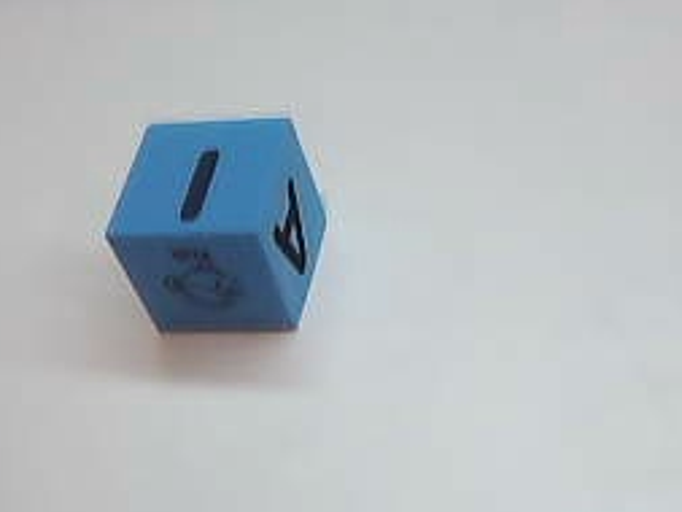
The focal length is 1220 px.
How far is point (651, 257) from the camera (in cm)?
39.2
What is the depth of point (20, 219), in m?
0.469
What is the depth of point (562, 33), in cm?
47.0
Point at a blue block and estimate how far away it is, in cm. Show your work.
Pixel: (217, 230)
Edge pixels: (217, 122), (217, 330)
Apparent size = 330 - 122 = 208 px
Physical size: about 6.8 cm
Depth = focal length * physical size / apparent size = 1220 * 6.8 / 208 = 39.9 cm
